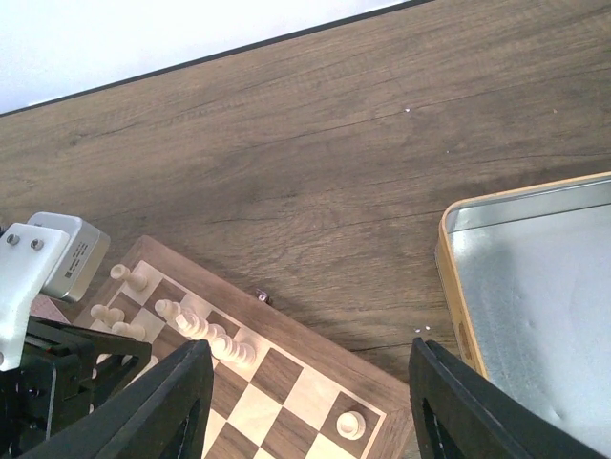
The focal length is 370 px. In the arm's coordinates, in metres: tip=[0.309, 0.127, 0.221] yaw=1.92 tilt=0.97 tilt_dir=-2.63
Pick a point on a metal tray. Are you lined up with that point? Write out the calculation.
Metal tray: at (525, 253)
Where the gripper would land if it went straight down: (373, 411)
Error right in the picture ≈ 0.128 m
Error up in the picture ≈ 0.112 m
Picture right, in the arm's axes = (cos(yaw), sin(yaw)) = (cos(1.92), sin(1.92)) = (-0.342, 0.940)
Picture up, in the arm's axes = (-sin(yaw), cos(yaw)) = (-0.940, -0.342)
Move = error right × picture right + error up × picture up = 0.128 × (-0.342, 0.940) + 0.112 × (-0.940, -0.342) = (-0.149, 0.082) m
Goal = tip + move = (0.309, 0.127) + (-0.149, 0.082) = (0.160, 0.209) m
Length of the move = √((-0.149)² + 0.082²) = 0.170 m
Lined up (within 0.02 m)? 0.170 ≥ 0.02, so no
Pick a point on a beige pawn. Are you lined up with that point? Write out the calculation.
Beige pawn: at (119, 273)
Where the gripper would land if it went straight down: (373, 411)
Error right in the picture ≈ -0.202 m
Error up in the picture ≈ 0.106 m
Picture right, in the arm's axes = (cos(yaw), sin(yaw)) = (cos(1.92), sin(1.92)) = (-0.342, 0.940)
Picture up, in the arm's axes = (-sin(yaw), cos(yaw)) = (-0.940, -0.342)
Move = error right × picture right + error up × picture up = -0.202 × (-0.342, 0.940) + 0.106 × (-0.940, -0.342) = (-0.031, -0.226) m
Goal = tip + move = (0.309, 0.127) + (-0.031, -0.226) = (0.278, -0.099) m
Length of the move = √((-0.031)² + (-0.226)²) = 0.228 m
Lined up (within 0.02 m)? 0.228 ≥ 0.02, so no
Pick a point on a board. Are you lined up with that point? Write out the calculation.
Board: at (277, 408)
Where the gripper would land if it went straight down: (373, 411)
Error right in the picture ≈ -0.067 m
Error up in the picture ≈ 0.002 m
Picture right, in the arm's axes = (cos(yaw), sin(yaw)) = (cos(1.92), sin(1.92)) = (-0.342, 0.940)
Picture up, in the arm's axes = (-sin(yaw), cos(yaw)) = (-0.940, -0.342)
Move = error right × picture right + error up × picture up = -0.067 × (-0.342, 0.940) + 0.002 × (-0.940, -0.342) = (0.021, -0.064) m
Goal = tip + move = (0.309, 0.127) + (0.021, -0.064) = (0.330, 0.063) m
Length of the move = √(0.021² + (-0.064)²) = 0.067 m
Lined up (within 0.02 m)? 0.067 ≥ 0.02, so no
